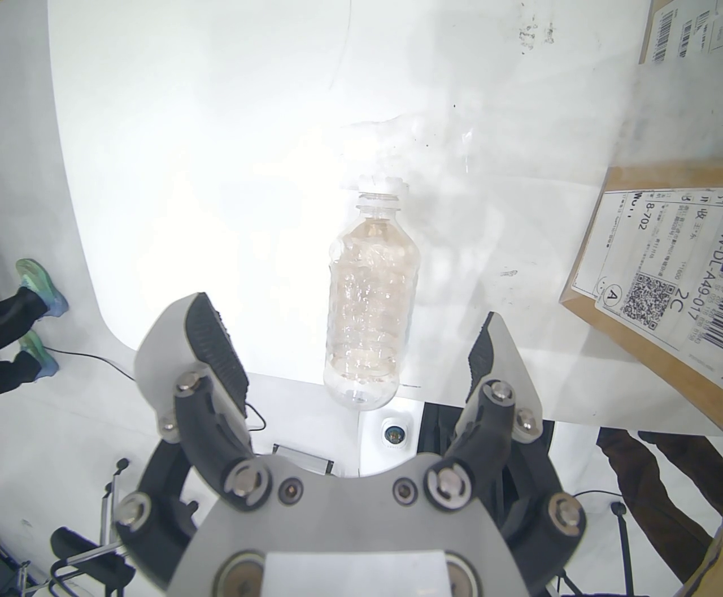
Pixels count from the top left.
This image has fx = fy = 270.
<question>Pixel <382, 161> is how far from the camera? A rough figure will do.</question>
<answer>Close to 208 millimetres.</answer>
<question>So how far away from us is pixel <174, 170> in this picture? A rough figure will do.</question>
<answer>Pixel <174, 170> sits about 235 millimetres away.</answer>
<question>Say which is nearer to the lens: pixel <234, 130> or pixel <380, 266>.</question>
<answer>Pixel <380, 266> is nearer the lens.</answer>
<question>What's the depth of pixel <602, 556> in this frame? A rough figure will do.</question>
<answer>1243 millimetres or so.</answer>
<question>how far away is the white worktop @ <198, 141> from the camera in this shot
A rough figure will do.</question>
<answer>The depth is 223 millimetres.</answer>
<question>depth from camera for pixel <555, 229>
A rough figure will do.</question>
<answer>The camera is 207 millimetres from pixel <555, 229>.</answer>
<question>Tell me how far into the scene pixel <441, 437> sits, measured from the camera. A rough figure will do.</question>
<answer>About 703 millimetres.</answer>
